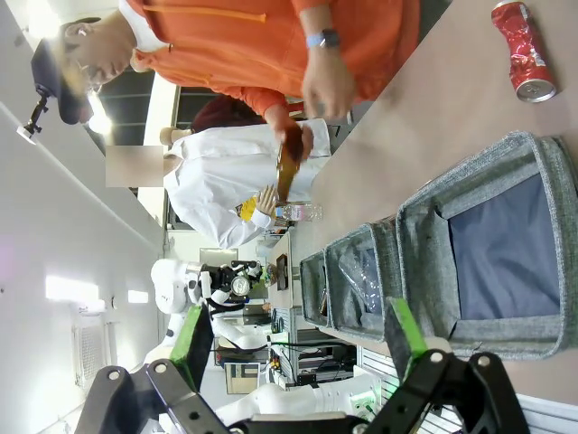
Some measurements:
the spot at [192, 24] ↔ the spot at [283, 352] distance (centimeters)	230.1
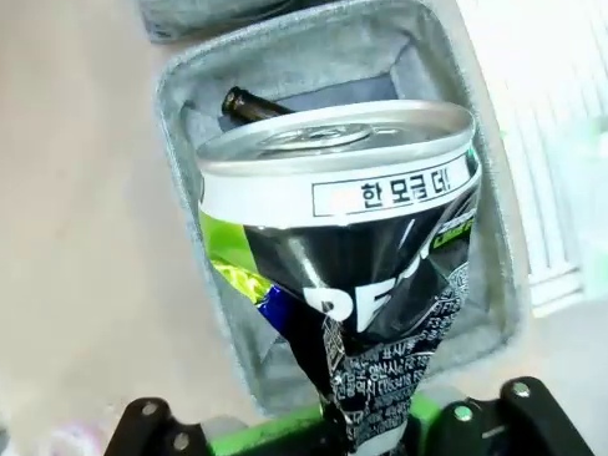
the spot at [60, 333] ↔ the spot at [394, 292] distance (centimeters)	43.0
